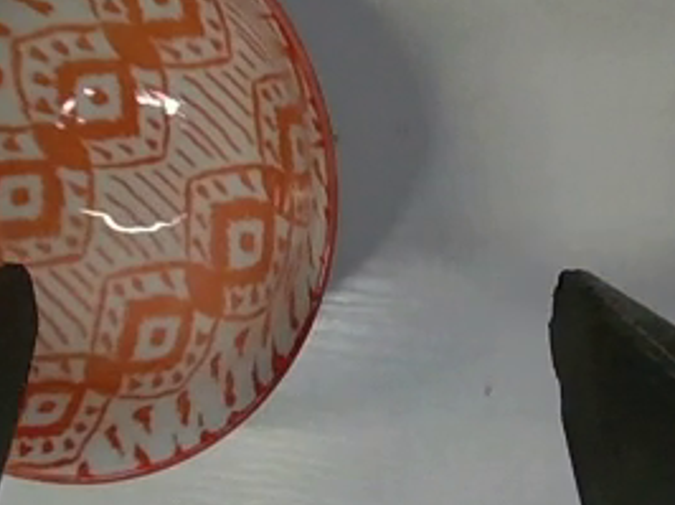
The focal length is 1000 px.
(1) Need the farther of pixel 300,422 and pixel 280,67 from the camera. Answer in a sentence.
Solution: Of pixel 300,422 and pixel 280,67, the one with the larger depth is pixel 300,422.
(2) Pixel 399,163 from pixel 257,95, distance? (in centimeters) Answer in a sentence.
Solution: The direct distance between pixel 399,163 and pixel 257,95 works out to 3.7 cm.
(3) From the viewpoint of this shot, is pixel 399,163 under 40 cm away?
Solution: yes
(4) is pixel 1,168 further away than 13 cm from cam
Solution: yes
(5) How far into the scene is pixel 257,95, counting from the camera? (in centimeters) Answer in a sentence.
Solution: Pixel 257,95 appears at a camera distance of 21.2 cm.
